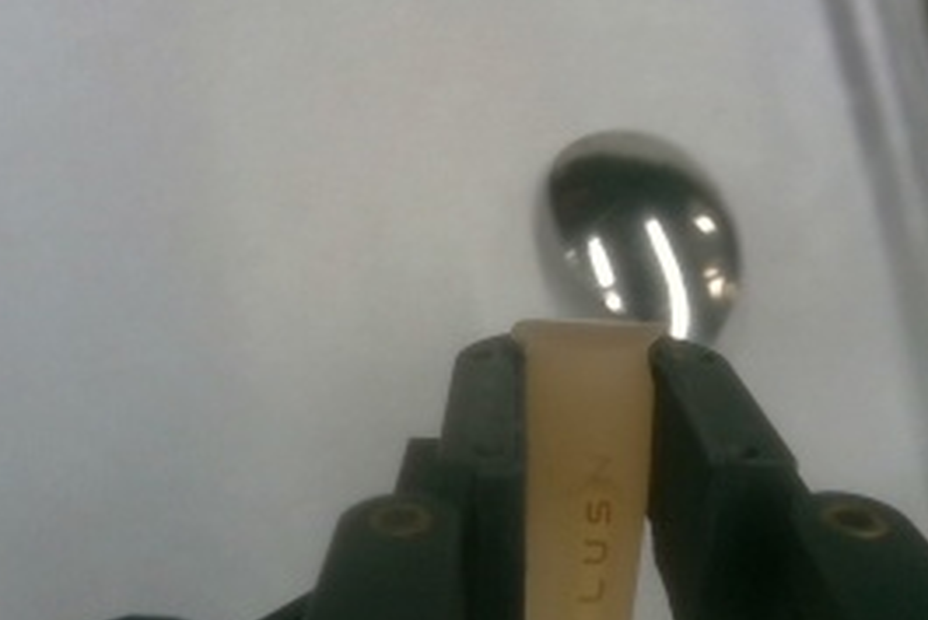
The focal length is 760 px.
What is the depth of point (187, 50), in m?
0.152
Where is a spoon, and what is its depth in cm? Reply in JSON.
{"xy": [642, 250], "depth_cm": 16.3}
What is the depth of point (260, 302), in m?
0.149
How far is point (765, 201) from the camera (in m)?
0.170
